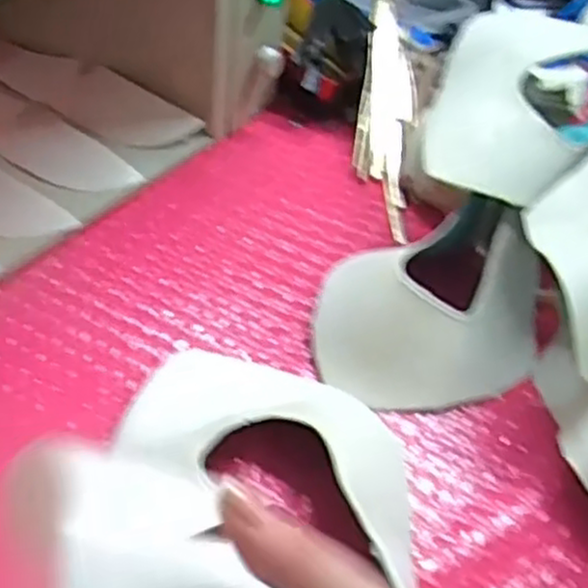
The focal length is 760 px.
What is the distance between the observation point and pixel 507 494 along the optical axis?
487mm

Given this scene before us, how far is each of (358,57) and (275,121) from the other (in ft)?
0.36

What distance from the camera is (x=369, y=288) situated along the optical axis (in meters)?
0.56

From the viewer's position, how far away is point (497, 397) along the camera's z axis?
54.9cm

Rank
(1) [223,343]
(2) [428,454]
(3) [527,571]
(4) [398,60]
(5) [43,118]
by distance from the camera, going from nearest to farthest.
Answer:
(3) [527,571] → (2) [428,454] → (1) [223,343] → (5) [43,118] → (4) [398,60]

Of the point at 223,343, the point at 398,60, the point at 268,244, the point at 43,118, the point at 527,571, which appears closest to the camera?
the point at 527,571

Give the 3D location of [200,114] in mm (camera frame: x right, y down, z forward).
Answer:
(-89, -171, 721)

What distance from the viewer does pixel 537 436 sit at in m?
0.53

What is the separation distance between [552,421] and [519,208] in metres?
0.16

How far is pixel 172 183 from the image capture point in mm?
695

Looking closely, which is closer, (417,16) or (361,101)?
(361,101)

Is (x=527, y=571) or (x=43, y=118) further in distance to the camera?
(x=43, y=118)

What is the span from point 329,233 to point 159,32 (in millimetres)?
241

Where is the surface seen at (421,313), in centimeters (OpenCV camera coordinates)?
(9.2, 1.4, 55.3)

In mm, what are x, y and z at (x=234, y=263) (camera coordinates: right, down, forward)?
(-49, -25, 625)

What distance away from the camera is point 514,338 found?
57.4 centimetres

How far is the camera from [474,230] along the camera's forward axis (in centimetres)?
64.7

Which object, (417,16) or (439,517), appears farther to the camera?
(417,16)

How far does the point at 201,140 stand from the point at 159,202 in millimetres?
94

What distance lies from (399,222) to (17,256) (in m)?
0.33

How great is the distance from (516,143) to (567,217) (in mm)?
81

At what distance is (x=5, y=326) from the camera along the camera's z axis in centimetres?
54.3

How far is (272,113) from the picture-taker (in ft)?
2.60
